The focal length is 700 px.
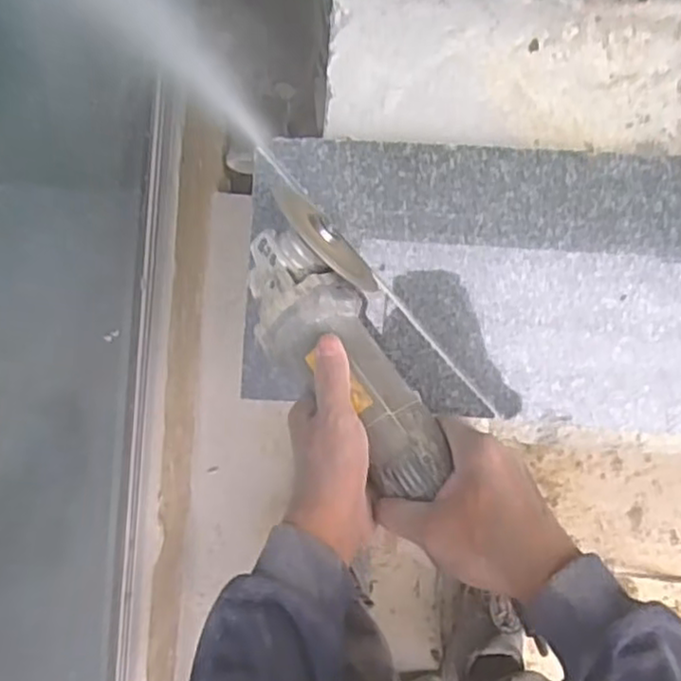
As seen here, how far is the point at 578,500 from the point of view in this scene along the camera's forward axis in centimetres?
111.2

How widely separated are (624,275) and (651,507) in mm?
703

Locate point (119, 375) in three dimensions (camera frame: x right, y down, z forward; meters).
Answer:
(-0.273, 0.043, 0.867)

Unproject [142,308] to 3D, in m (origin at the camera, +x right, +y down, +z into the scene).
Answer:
(-0.254, -0.041, 0.898)

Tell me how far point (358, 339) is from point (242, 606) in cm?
19.0

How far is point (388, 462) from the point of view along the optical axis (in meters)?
0.46

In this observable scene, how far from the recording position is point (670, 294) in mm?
530

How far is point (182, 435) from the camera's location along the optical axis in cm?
107.4

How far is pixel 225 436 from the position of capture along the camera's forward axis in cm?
118.3

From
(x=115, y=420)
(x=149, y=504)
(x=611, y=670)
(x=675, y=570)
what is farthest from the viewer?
(x=675, y=570)

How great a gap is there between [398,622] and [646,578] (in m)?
0.40

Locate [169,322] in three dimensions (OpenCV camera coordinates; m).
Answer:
(-0.241, -0.026, 0.984)

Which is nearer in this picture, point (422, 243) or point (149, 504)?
point (422, 243)

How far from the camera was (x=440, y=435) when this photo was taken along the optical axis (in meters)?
0.46

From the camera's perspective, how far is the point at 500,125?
0.57 metres

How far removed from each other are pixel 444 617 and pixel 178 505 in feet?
1.51

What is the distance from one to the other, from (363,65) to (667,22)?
0.24m

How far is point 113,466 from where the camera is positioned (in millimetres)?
858

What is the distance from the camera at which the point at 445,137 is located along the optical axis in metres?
0.58

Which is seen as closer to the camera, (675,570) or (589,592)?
(589,592)

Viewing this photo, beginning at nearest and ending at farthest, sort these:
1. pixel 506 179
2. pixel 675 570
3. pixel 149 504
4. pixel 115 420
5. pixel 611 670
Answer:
1. pixel 611 670
2. pixel 506 179
3. pixel 115 420
4. pixel 149 504
5. pixel 675 570

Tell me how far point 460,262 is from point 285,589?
0.28 m

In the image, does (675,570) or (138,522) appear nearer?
(138,522)
